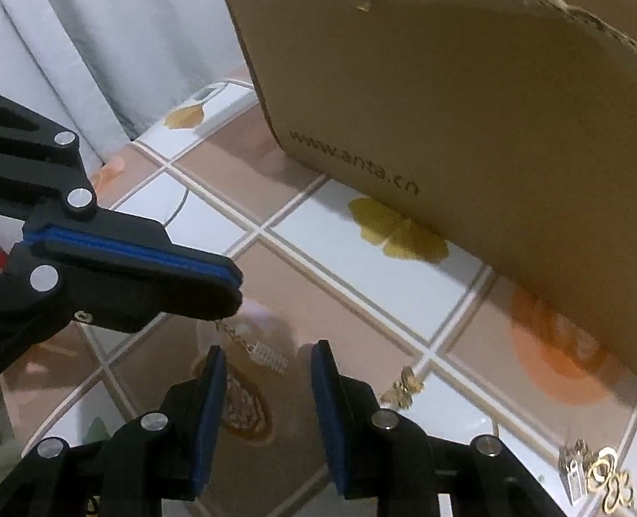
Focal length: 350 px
How far is the cardboard box at (x=500, y=109) from me, looking through this camera? Give it in centimeters.
8.6 centimetres

Estimate how far from the lens the small gold earring at (x=405, y=388) is. Give it in centimeters.
11.8 centimetres

Which is more close to camera, the tiled table at (x=316, y=235) or the small silver ladder-like charm at (x=270, y=356)?
The small silver ladder-like charm

I want to know how far pixel (x=221, y=476) is from the camera. Give it in centimeters.
10.6 centimetres

Camera distance of pixel (x=108, y=373)? Give it in centimeters.
13.3 centimetres

depth of pixel (x=102, y=265)
Give it in centimeters.
7.1 centimetres

Please report the distance between the lens and pixel (x=45, y=188). Give it in centimeters.
7.2 centimetres

Pick the farther one: pixel (x=397, y=276) or pixel (x=310, y=55).
Pixel (x=397, y=276)

